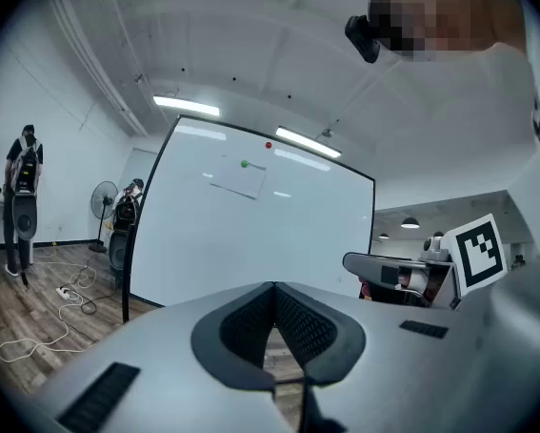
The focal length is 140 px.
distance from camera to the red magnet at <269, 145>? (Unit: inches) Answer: The z-distance from the camera to the red magnet at <269, 145> is 25.3 inches.
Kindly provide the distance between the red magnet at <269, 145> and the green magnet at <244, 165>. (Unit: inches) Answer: Measured point to point, the red magnet at <269, 145> and the green magnet at <244, 165> are 6.4 inches apart.
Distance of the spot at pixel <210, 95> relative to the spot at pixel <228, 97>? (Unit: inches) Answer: The vector from the spot at pixel <228, 97> to the spot at pixel <210, 95> has a length of 14.9 inches.
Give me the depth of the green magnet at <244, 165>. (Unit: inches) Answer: The z-distance from the camera to the green magnet at <244, 165> is 24.1 inches.
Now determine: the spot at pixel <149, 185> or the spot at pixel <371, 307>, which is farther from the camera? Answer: When the spot at pixel <149, 185> and the spot at pixel <371, 307> are compared by camera distance, the farther is the spot at pixel <149, 185>.
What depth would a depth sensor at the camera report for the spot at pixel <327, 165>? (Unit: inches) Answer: The spot at pixel <327, 165> lies at roughly 27.8 inches from the camera.
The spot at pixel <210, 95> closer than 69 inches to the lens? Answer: no
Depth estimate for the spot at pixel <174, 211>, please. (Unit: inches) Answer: The range from the camera to the spot at pixel <174, 211> is 21.1 inches.
